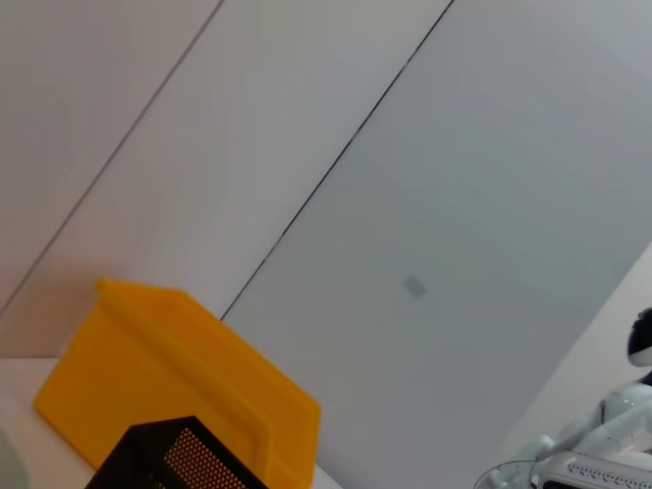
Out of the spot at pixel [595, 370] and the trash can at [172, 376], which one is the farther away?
the spot at pixel [595, 370]

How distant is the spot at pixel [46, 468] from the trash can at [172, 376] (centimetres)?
10.7cm

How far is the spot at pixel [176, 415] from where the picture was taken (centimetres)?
46.0cm

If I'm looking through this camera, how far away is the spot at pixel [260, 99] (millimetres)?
614mm

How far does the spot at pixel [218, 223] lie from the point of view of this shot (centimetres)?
70.4cm

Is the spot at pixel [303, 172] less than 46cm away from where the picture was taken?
no

